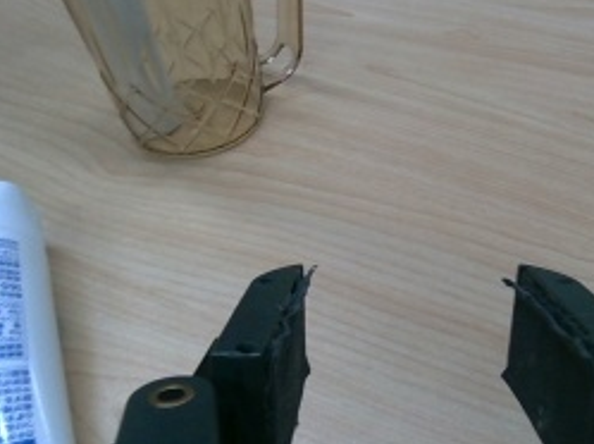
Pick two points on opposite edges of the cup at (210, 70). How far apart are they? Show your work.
Real size: about 9.5 cm
Edge pixels: (101, 70), (294, 70)
Apparent size = 294 - 101 = 193 px
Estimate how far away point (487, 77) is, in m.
0.29
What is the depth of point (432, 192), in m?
0.23
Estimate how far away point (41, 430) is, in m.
0.15
